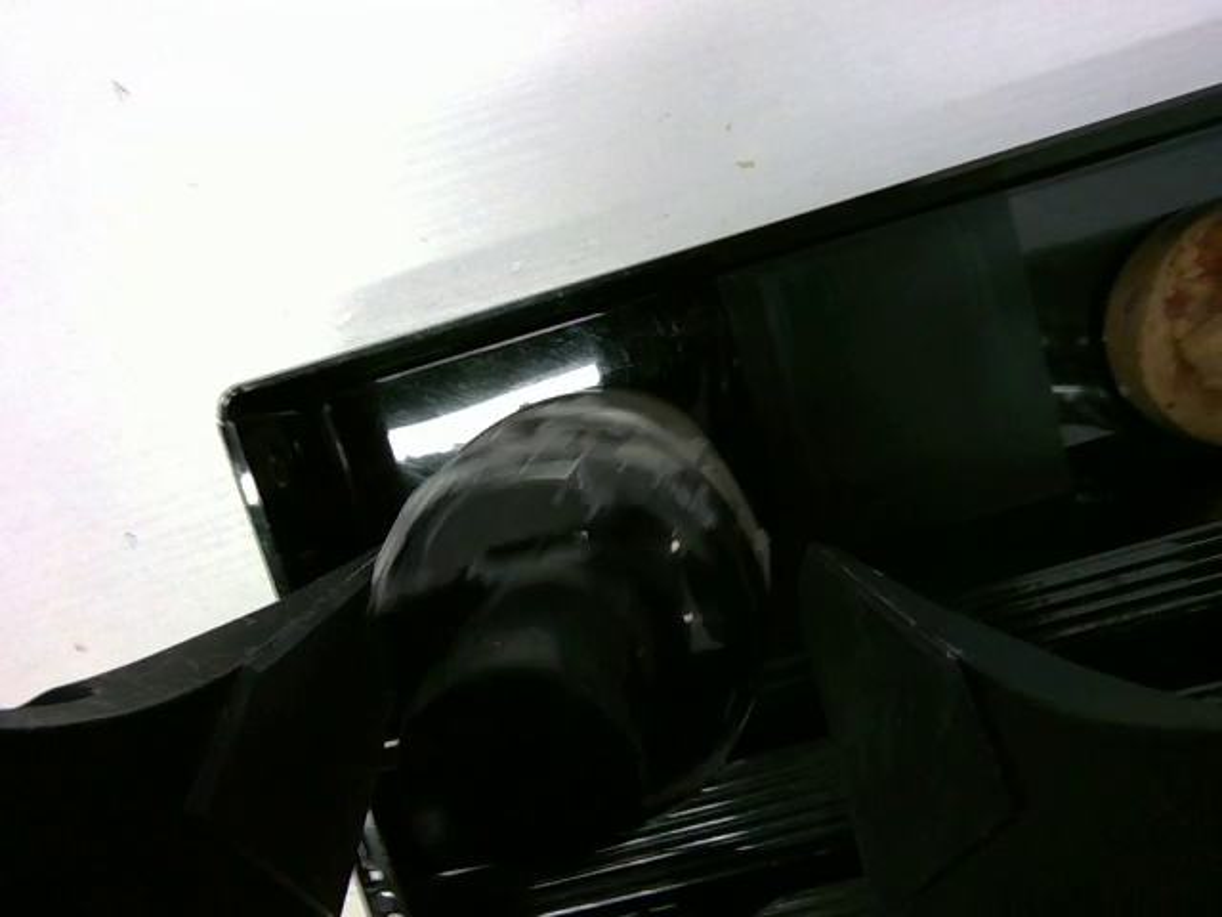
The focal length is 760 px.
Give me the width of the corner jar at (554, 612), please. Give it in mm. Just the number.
53
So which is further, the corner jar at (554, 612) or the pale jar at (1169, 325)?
pale jar
